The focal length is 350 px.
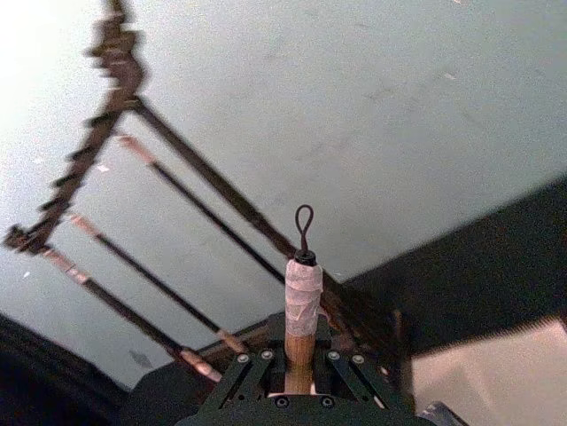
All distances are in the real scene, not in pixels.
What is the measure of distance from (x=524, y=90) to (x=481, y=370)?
0.820 ft

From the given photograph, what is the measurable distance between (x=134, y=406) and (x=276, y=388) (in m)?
0.853

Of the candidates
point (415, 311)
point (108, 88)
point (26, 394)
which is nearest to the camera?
point (415, 311)

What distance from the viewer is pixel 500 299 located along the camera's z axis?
307 mm

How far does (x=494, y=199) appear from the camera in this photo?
1.264 ft

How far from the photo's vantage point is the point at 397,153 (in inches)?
15.13

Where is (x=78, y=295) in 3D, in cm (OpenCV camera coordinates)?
(-44.4, 18.0, 75.6)

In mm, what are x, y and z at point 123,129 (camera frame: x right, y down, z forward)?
(-209, -111, 458)

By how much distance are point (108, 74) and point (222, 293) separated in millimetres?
455

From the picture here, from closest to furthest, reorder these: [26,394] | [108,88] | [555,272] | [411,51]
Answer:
[555,272] → [411,51] → [108,88] → [26,394]

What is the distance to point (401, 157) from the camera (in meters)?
0.386

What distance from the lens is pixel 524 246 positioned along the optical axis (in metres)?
0.326

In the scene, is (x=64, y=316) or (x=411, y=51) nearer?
(x=411, y=51)

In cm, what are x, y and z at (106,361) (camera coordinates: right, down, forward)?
(-47.3, 40.1, 93.6)

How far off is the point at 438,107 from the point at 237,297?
44.0cm

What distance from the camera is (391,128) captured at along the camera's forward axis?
36.9 centimetres

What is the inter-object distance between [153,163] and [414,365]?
29.1 cm

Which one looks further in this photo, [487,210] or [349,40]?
[487,210]

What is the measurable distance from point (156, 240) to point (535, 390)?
0.517 metres

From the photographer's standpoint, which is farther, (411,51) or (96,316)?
(96,316)

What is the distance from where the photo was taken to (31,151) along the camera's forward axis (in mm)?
527

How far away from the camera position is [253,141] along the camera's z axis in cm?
42.1

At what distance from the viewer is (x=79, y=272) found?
37.7cm
